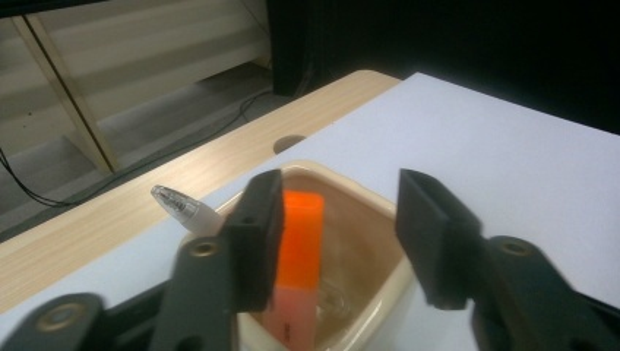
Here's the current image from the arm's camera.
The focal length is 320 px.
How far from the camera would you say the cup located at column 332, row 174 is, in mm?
154 mm
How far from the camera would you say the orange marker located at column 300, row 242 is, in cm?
11.4 cm
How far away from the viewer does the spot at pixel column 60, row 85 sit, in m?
1.074 m
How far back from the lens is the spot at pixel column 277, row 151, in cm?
38.3 cm
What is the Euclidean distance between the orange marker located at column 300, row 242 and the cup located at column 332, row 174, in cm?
4.9 cm
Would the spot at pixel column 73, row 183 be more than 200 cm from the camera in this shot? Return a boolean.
false
